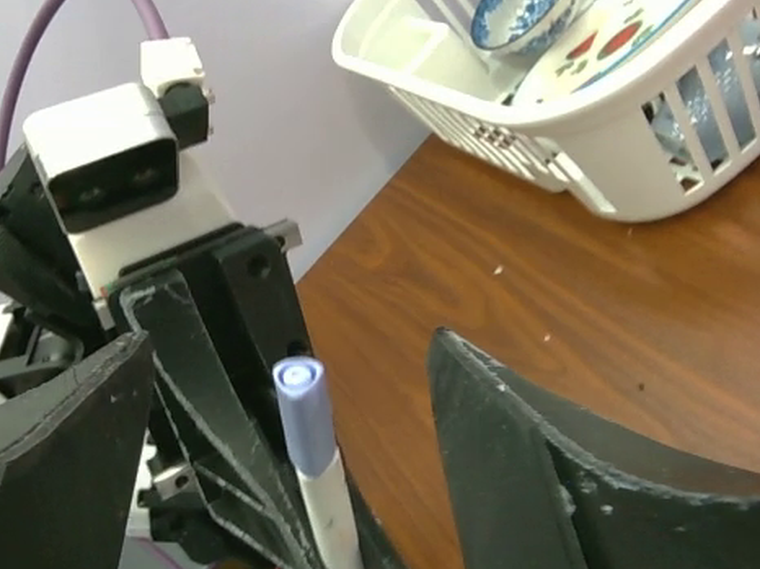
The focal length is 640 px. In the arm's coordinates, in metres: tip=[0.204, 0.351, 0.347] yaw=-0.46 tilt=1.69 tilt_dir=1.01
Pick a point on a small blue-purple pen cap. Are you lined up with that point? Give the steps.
Small blue-purple pen cap: pixel (300, 379)
Where the gripper would land, going straight down: (298, 353)
Offset right in the picture ≈ 0.000 m
Offset up in the picture ≈ -0.008 m
Picture right, in the arm's axes = (cos(yaw), sin(yaw)) = (cos(-0.46), sin(-0.46)) = (0.896, -0.444)
Picture up, in the arm's axes = (-sin(yaw), cos(yaw)) = (0.444, 0.896)
Move = offset right * picture right + offset up * picture up = 0.000 * (0.896, -0.444) + (-0.008) * (0.444, 0.896) = (-0.004, -0.007) m
Target = tip + move = (0.204, 0.351) + (-0.004, -0.007) = (0.200, 0.344) m
Length of the move = sqrt((-0.004)^2 + (-0.007)^2) = 0.008 m
Lined up (within 0.02 m)? 0.008 < 0.02, so yes
